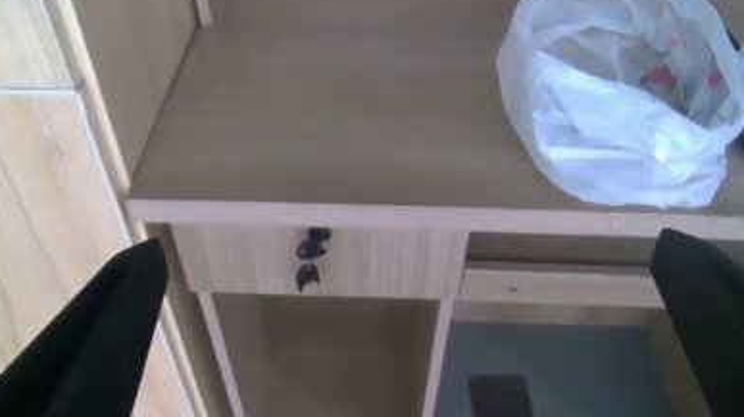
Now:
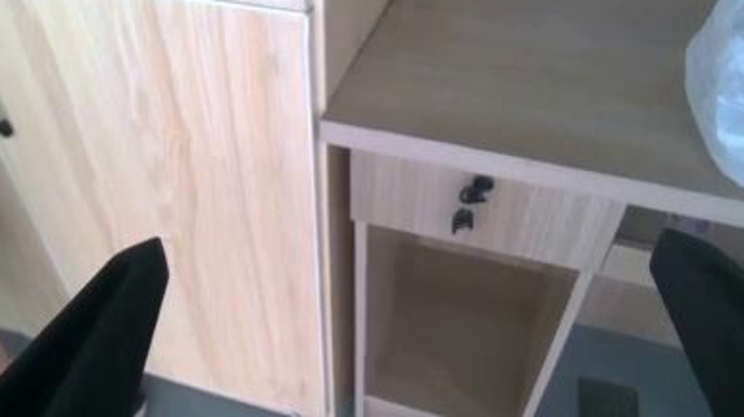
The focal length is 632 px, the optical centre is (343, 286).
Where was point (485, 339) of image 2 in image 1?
[368, 362]
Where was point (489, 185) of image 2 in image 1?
[326, 235]
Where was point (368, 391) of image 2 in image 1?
out of view
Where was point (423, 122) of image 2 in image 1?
[243, 180]
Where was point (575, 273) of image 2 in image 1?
[436, 302]
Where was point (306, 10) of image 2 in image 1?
[75, 86]
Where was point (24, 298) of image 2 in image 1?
out of view
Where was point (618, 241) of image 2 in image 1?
[470, 265]
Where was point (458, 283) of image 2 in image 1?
[331, 309]
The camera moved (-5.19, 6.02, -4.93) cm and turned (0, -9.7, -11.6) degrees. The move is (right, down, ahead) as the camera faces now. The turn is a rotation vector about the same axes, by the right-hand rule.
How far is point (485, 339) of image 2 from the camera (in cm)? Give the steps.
In image 1: (368, 362)
Lens distortion: small
Corrected for the turn = (368, 362) rotated by (0, 9.7, 11.6) degrees = (460, 378)
Parallax in y = 378 - 339 = 39 px
Pixels from centre = 378 - 286 = 92 px
Depth = (focal length * move down - pixels from centre * move ahead) / parallax = (632 * 6.02 - 92 * (-4.93)) / 39 = (3804.64 - (-453.56)) / 39 = 4258.2 / 39 = 109.2 cm
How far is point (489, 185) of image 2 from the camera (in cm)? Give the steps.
In image 1: (326, 235)
Lens distortion: small
Corrected for the turn = (326, 235) rotated by (0, 9.7, 11.6) degrees = (444, 243)
Parallax in y = 243 - 185 = 58 px
Pixels from centre = 243 - 286 = -43 px
Depth = (focal length * move down - pixels from centre * move ahead) / parallax = (632 * 6.02 - (-43) * (-4.93)) / 58 = (3804.64 - 211.99) / 58 = 3592.65 / 58 = 61.9 cm
